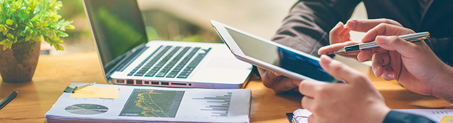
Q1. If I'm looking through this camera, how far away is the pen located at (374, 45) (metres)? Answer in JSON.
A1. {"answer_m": 0.509}

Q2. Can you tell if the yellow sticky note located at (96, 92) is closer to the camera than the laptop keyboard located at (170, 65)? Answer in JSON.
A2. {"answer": true}

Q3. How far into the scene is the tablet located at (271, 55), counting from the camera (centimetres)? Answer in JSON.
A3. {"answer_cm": 51.6}

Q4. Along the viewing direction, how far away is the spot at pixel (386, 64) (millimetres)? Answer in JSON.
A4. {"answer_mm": 580}

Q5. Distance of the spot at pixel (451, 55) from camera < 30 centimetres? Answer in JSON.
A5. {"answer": false}

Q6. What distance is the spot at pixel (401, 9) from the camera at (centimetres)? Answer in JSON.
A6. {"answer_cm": 69.6}

